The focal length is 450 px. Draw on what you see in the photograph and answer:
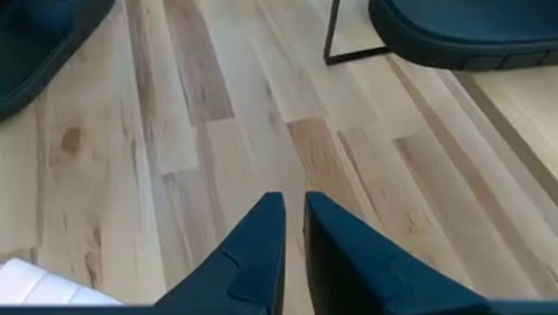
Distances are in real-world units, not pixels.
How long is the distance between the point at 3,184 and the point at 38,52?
0.478ft

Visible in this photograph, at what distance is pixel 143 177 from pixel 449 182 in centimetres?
26.8

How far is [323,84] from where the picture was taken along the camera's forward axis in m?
0.470

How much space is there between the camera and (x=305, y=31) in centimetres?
52.1

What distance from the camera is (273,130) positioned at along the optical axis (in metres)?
0.428

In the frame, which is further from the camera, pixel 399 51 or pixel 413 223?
pixel 413 223

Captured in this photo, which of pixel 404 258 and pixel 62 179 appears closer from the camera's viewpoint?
pixel 404 258

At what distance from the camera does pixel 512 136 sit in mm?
250

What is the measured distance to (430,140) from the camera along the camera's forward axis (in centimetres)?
43.3

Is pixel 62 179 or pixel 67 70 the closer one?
pixel 62 179

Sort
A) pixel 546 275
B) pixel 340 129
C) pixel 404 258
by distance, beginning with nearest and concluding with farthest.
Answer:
pixel 404 258 < pixel 546 275 < pixel 340 129

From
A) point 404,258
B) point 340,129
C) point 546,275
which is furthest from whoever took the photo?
point 340,129

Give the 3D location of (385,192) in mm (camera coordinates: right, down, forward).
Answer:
(90, 29, 396)

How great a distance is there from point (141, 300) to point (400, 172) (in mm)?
240

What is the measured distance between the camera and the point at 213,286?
63 millimetres

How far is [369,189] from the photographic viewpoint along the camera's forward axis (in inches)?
15.62

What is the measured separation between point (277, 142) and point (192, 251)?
0.129 m

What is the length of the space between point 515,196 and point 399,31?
0.225 meters

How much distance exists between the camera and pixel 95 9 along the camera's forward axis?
491 millimetres

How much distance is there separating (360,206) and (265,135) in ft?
0.358

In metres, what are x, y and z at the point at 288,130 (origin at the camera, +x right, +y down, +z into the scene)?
(0.009, -0.025, 0.429)

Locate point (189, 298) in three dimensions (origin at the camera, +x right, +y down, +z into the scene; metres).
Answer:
(-0.012, 0.018, 0.059)

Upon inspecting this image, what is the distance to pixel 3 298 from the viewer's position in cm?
25.9
